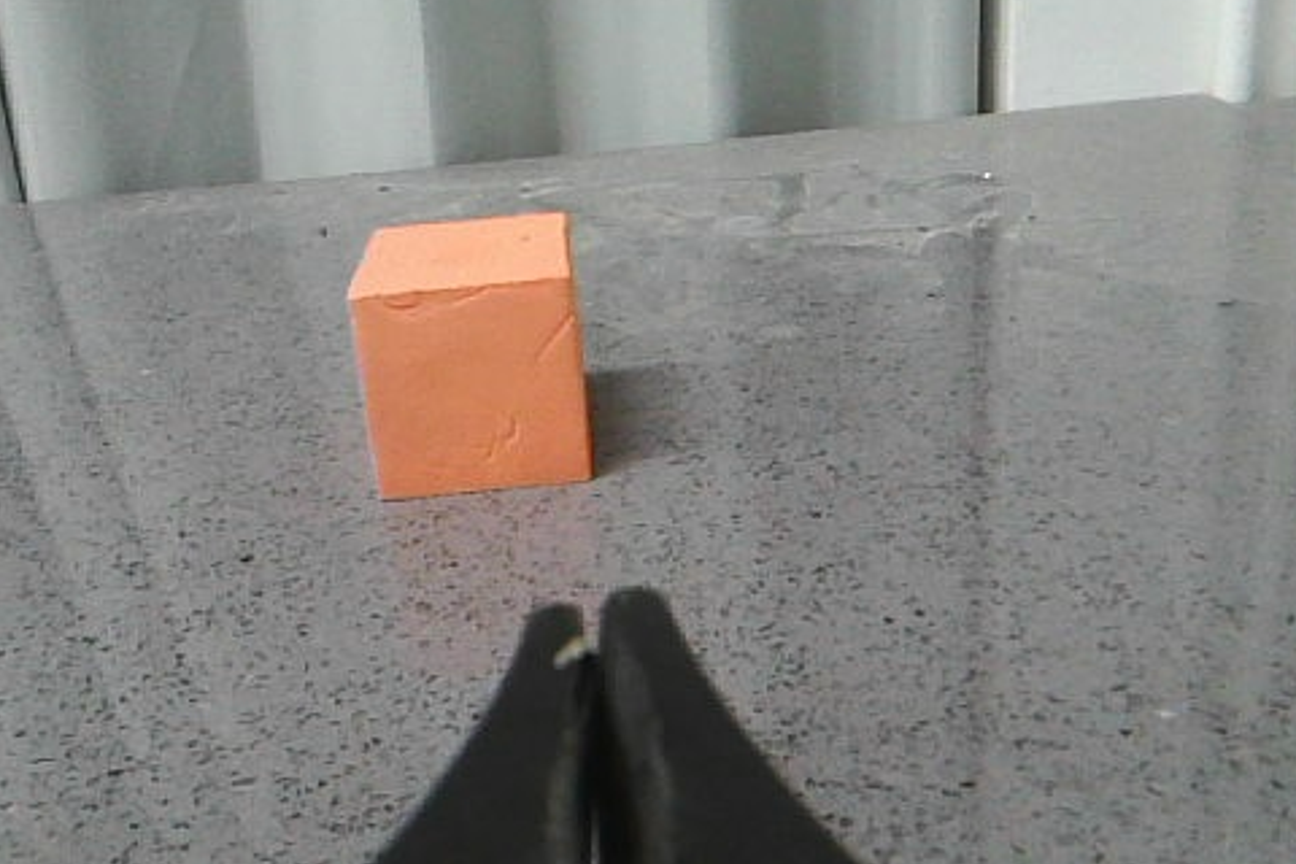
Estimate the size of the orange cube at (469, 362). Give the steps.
True size ≈ 7.9 cm
Edges: (456, 223), (481, 487)
Apparent size = √((481 − 456)² + (487 − 223)²) = 265 px
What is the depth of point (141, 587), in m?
0.339
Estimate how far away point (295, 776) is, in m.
0.265
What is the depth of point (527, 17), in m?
0.718
